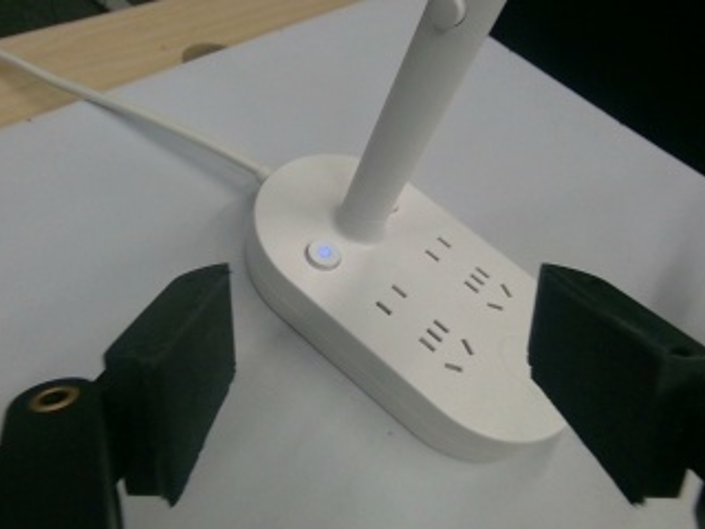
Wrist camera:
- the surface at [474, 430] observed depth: 0.19 meters
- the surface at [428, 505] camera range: 0.20 meters
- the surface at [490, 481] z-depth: 0.21 meters
